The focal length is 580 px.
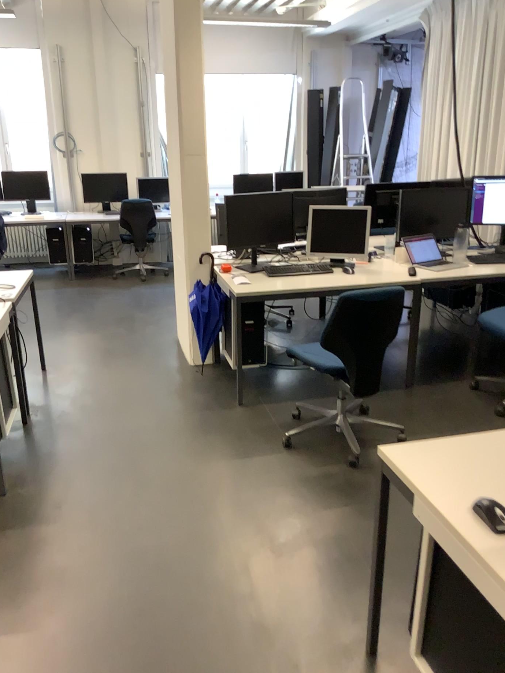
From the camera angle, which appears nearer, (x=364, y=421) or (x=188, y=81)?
(x=364, y=421)

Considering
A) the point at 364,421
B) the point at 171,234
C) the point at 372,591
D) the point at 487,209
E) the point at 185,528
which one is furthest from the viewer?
the point at 487,209

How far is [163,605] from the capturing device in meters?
2.06

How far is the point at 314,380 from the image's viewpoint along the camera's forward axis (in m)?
3.92

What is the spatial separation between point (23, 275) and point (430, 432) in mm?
2705

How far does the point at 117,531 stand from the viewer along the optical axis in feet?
8.04

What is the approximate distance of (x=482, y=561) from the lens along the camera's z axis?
121 centimetres

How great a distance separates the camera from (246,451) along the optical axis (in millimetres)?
3114

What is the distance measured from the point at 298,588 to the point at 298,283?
6.23 ft

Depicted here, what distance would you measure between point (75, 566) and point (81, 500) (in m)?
0.45

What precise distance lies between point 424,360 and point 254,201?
5.54 feet

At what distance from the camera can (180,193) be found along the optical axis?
3.91 meters

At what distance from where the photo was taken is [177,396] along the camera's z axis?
3.79 m

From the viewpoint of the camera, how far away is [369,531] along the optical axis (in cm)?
245

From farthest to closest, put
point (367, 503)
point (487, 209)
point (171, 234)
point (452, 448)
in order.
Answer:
point (487, 209) > point (171, 234) > point (367, 503) > point (452, 448)

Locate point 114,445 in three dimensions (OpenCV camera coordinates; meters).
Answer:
(-0.75, 0.59, 3.16)

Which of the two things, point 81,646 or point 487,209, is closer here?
point 81,646

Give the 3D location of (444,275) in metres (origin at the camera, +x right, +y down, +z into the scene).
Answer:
(1.23, -0.39, 3.74)

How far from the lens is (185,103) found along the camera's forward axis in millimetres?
3744

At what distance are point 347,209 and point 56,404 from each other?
232 centimetres

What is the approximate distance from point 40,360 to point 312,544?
2708 millimetres

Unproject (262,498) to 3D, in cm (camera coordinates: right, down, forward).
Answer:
(5, 74, 268)

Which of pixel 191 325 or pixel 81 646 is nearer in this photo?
pixel 81 646
